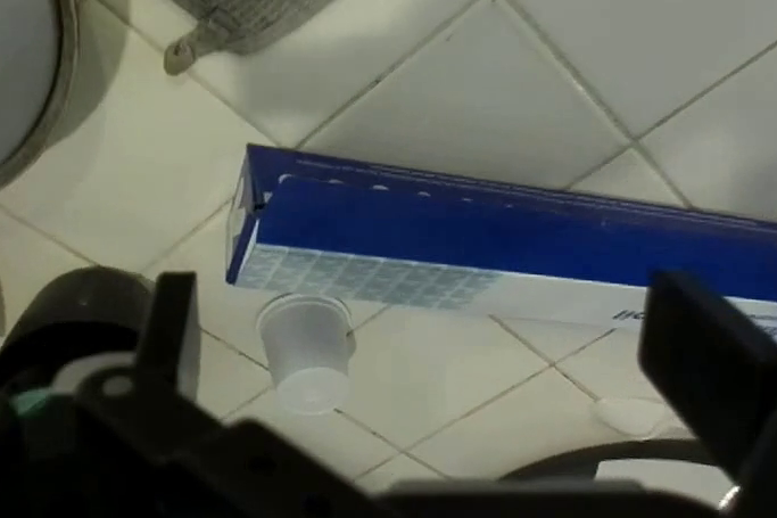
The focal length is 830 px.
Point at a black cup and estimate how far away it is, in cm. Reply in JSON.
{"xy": [69, 327], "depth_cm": 37.0}
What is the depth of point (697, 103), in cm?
37.1
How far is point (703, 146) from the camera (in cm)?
38.7
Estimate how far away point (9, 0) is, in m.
0.263
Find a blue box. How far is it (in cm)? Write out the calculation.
Position in the image: (537, 237)
Edge pixels: (568, 321), (587, 195)
Apparent size = sqrt((587 - 568)^2 + (321 - 195)^2) = 127 px
True size: about 6.1 cm
Depth = focal length * true size / apparent size = 830 * 6.1 / 127 = 39.9 cm
